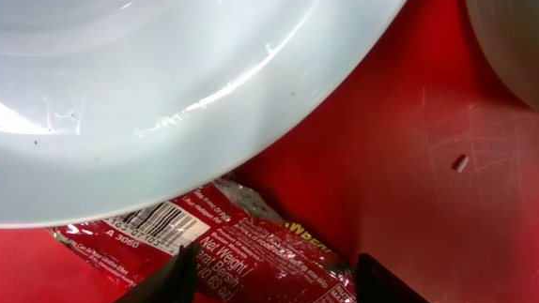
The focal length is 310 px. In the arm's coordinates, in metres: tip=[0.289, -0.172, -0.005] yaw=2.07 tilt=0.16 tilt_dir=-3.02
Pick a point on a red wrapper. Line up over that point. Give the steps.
Red wrapper: at (254, 260)
Where the gripper would land: (271, 270)
Offset right in the image ≈ -0.005 m
Offset up in the image ≈ 0.005 m
Image right, in the arm's axes = (cos(yaw), sin(yaw)) = (cos(2.07), sin(2.07)) = (-0.479, 0.878)
Image up, in the arm's axes = (-sin(yaw), cos(yaw)) = (-0.878, -0.479)
Move = offset right * image right + offset up * image up = -0.005 * (-0.479, 0.878) + 0.005 * (-0.878, -0.479) = (-0.002, -0.007) m
New position = tip + move = (0.289, -0.172) + (-0.002, -0.007) = (0.287, -0.179) m
Distance to move = sqrt((-0.002)^2 + (-0.007)^2) = 0.007 m
Already lined up (within 0.02 m)? 0.007 < 0.02, so yes
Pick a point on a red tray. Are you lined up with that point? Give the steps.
Red tray: at (444, 161)
Where the gripper would land: (271, 270)
Offset right in the image ≈ 0.052 m
Offset up in the image ≈ 0.033 m
Image right, in the arm's axes = (cos(yaw), sin(yaw)) = (cos(2.07), sin(2.07)) = (-0.479, 0.878)
Image up, in the arm's axes = (-sin(yaw), cos(yaw)) = (-0.878, -0.479)
Move = offset right * image right + offset up * image up = 0.052 * (-0.479, 0.878) + 0.033 * (-0.878, -0.479) = (-0.054, 0.030) m
New position = tip + move = (0.289, -0.172) + (-0.054, 0.030) = (0.235, -0.142) m
Distance to move = sqrt((-0.054)^2 + 0.030^2) = 0.062 m
Lined up (within 0.02 m)? 0.062 >= 0.02, so no
